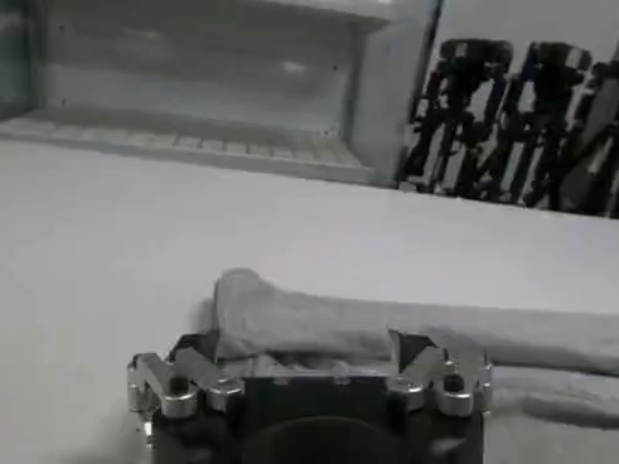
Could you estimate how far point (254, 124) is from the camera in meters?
1.310

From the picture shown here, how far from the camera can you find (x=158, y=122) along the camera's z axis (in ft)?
3.791

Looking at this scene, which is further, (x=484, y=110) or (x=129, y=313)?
(x=484, y=110)

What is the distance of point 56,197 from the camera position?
41.9 cm

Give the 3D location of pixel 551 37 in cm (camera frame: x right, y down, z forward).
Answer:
(88.8, -71.8, 160.2)

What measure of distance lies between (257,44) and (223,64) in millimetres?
116

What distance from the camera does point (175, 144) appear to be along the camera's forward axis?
98.8cm

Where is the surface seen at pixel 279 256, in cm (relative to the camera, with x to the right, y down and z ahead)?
(-2.9, 2.3, 39.0)

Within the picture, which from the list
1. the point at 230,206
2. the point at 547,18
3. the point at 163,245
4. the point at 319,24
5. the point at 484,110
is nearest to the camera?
the point at 163,245

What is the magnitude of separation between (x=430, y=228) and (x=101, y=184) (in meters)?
0.403

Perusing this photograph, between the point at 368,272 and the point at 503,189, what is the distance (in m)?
1.000

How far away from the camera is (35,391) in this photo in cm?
19.9

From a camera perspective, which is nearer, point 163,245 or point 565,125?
point 163,245

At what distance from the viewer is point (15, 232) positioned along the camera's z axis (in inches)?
13.26

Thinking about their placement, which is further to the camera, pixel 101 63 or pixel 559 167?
pixel 559 167

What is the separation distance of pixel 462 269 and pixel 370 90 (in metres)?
0.806

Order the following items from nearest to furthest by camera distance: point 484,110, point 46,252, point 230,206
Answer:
1. point 46,252
2. point 230,206
3. point 484,110

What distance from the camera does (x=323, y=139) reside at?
1.298 m

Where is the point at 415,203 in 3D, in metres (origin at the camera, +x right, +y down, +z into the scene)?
(0.152, -0.041, 0.615)

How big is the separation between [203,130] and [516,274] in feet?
3.101

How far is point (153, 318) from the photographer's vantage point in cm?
27.2

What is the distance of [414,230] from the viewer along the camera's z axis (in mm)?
518

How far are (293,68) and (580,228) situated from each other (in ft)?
3.000
